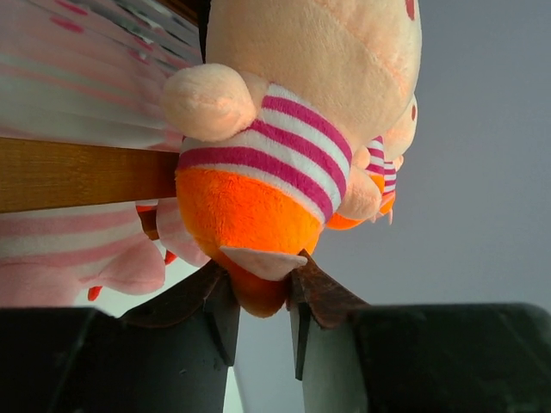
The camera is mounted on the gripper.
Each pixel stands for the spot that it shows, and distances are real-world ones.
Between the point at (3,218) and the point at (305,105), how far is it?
Measured in 3D, the distance from the point at (305,105) to the point at (3,218) is 15.5 cm.
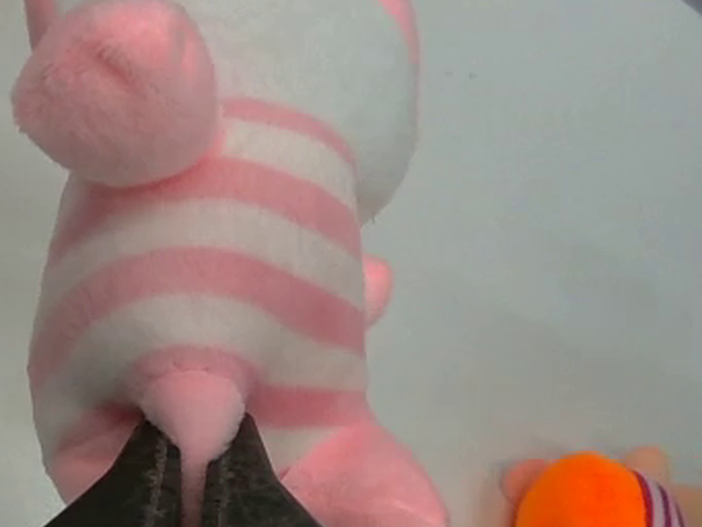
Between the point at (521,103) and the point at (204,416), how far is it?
Measured in 3D, the distance from the point at (204,416) to the point at (521,103) is 48.1 cm.
